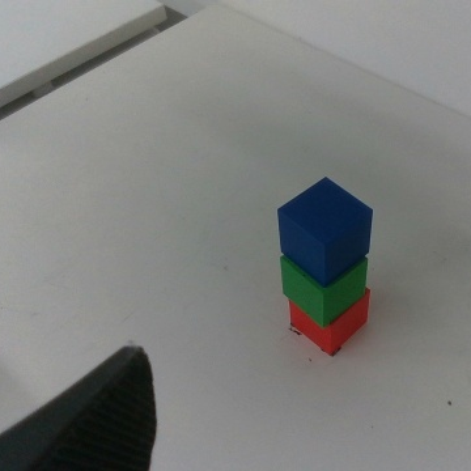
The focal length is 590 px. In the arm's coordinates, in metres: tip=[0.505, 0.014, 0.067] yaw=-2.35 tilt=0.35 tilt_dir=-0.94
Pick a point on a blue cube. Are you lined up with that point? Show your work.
Blue cube: pixel (323, 217)
Going straight down, the gripper lands at: (286, 279)
Offset right in the picture ≈ 0.024 m
Offset up in the picture ≈ 0.046 m
Picture right, in the arm's axes = (cos(yaw), sin(yaw)) = (cos(-2.35), sin(-2.35)) = (-0.703, -0.711)
Picture up, in the arm's axes = (-sin(yaw), cos(yaw)) = (0.711, -0.703)
Move = offset right * picture right + offset up * picture up = 0.024 * (-0.703, -0.711) + 0.046 * (0.711, -0.703) = (0.016, -0.049) m
New position = tip + move = (0.505, 0.014) + (0.016, -0.049) = (0.521, -0.035) m
Distance to move = sqrt(0.016^2 + (-0.049)^2) = 0.052 m
Lined up (within 0.02 m)? 0.052 >= 0.02, so no
